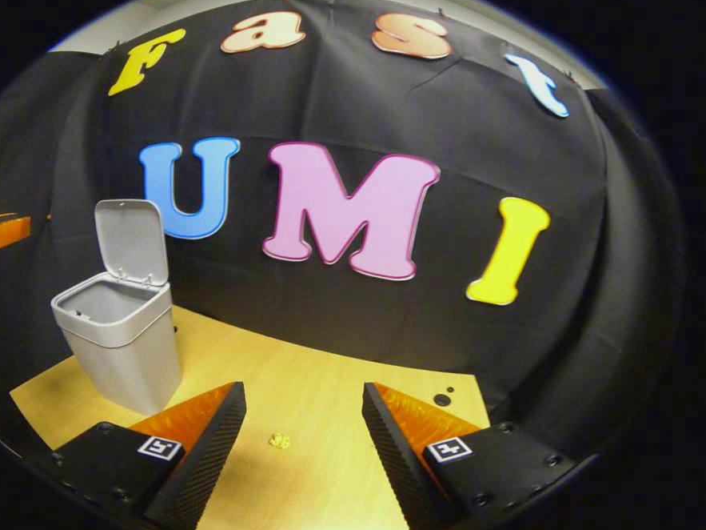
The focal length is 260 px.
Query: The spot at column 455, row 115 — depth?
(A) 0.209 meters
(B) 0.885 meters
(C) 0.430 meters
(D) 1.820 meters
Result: C
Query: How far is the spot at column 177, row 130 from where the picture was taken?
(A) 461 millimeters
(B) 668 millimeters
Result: A
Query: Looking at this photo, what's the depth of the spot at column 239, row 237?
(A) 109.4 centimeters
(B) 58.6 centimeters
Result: B
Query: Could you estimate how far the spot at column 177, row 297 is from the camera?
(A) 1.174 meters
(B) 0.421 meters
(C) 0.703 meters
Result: C
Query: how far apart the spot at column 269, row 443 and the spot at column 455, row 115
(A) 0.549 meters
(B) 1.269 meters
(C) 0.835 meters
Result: C
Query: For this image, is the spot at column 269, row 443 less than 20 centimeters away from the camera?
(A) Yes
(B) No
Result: B
